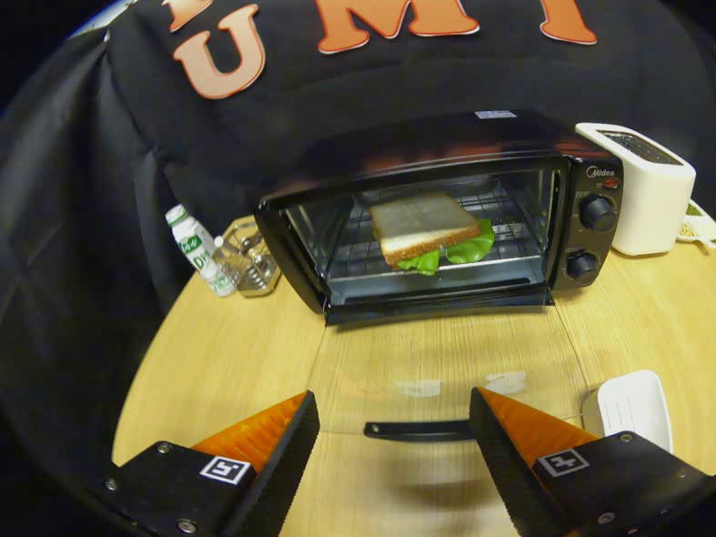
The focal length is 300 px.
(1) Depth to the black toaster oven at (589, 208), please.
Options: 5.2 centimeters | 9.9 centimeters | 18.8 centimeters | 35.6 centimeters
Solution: 18.8 centimeters
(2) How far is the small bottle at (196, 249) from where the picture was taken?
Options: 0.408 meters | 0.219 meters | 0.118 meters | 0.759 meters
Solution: 0.408 meters
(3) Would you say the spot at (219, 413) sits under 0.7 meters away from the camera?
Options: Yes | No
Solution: Yes
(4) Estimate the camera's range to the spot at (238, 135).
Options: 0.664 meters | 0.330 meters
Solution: 0.664 meters
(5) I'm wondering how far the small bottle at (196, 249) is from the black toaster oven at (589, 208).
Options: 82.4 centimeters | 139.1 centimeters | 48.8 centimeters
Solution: 48.8 centimeters
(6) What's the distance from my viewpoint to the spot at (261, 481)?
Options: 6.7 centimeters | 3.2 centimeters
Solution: 6.7 centimeters
